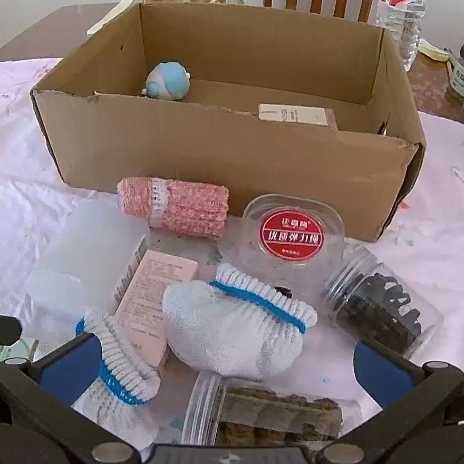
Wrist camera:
1. If both were the same real size, which would look smaller in the photo: the pink knitted roll or the blue toy?
The blue toy
2. Tracing a straight line with your finger from the blue toy toward the jar, do you move left or right?
Right
3. If the blue toy stays put and the jar is nudged sideways toward it, is the jar nudged left or right?
Left
4. Suppose the image is mirrored top-to-bottom; is the jar then positioned lower in it than the blue toy?
No
